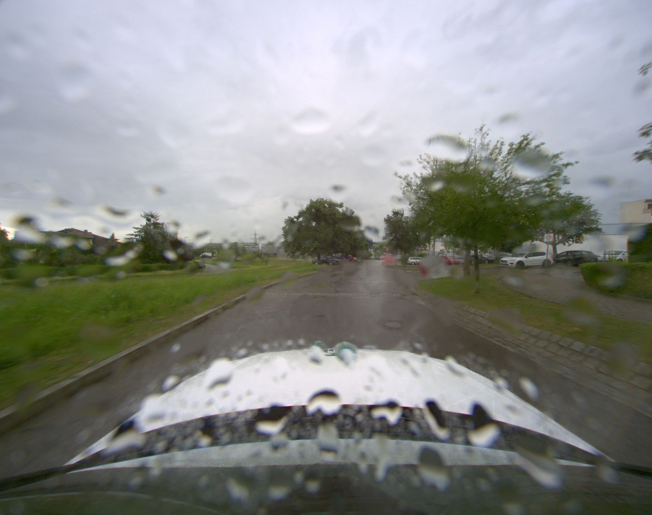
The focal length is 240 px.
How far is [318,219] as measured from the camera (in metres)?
32.6

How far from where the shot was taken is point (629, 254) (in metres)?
14.4

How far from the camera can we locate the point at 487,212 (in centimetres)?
675

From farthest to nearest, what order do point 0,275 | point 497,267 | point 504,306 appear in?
point 0,275
point 497,267
point 504,306

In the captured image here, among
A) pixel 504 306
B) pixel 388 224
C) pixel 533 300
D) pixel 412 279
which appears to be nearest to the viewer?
pixel 504 306

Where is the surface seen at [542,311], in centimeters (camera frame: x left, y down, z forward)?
(-478, 124, 551)

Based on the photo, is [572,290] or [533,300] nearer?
[533,300]

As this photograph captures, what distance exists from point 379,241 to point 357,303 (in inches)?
1248

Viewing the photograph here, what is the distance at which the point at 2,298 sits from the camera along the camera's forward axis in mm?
7773

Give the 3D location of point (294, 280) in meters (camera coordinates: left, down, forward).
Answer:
(2.30, 1.50, 15.54)

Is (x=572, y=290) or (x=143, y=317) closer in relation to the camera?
(x=143, y=317)

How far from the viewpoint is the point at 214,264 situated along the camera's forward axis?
7240cm

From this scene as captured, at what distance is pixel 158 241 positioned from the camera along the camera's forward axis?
187 feet

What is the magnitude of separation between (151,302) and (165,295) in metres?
1.22

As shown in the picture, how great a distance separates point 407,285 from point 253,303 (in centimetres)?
853

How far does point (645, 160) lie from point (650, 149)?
0.25m

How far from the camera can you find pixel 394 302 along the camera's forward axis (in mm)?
8333

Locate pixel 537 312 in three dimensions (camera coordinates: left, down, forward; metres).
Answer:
(-4.64, 1.25, 5.45)

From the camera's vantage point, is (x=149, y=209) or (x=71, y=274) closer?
(x=71, y=274)

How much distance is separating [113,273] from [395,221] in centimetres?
5443

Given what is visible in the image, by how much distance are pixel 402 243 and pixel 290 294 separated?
24.2 metres

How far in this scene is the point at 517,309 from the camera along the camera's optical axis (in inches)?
229

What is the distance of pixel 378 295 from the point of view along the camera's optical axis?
32.2 ft
